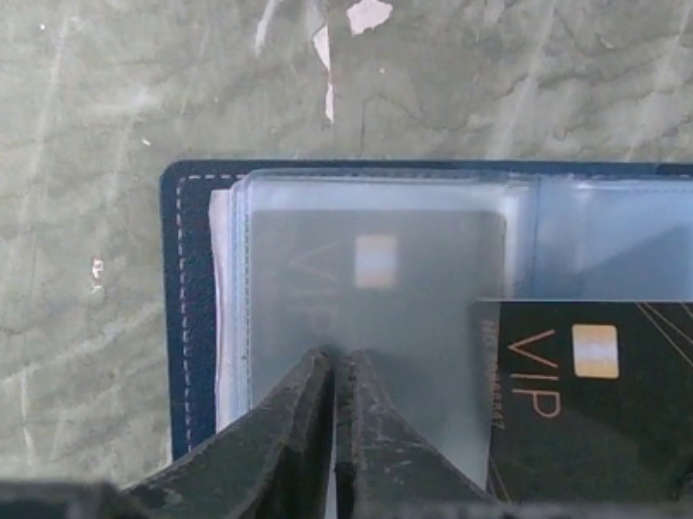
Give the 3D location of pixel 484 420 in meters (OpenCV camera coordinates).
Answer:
(0.031, 0.036, 0.163)

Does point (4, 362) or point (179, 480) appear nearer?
point (179, 480)

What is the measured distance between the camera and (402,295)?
15.6 centimetres

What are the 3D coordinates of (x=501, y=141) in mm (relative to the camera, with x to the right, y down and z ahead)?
(33, -25, 156)

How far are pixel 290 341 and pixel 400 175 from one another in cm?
4.1

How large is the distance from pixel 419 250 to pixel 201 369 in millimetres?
52

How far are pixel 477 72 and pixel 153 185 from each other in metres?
0.069

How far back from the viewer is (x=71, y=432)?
0.155 meters

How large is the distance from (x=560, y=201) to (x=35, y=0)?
0.362 ft

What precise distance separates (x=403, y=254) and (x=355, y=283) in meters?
0.012

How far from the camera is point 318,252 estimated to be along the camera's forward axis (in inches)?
6.01

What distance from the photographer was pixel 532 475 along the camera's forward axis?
14.3 cm

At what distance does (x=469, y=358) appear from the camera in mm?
160

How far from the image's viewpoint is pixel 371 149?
152 millimetres

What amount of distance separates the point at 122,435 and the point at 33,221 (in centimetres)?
4.8

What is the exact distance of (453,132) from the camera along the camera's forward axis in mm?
154

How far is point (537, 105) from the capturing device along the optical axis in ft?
0.510

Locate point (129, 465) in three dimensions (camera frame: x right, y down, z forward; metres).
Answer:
(-0.047, 0.044, 0.159)

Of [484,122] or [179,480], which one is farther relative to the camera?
[484,122]

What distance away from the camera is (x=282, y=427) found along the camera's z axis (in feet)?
0.329

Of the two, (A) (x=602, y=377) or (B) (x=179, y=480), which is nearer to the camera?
(B) (x=179, y=480)
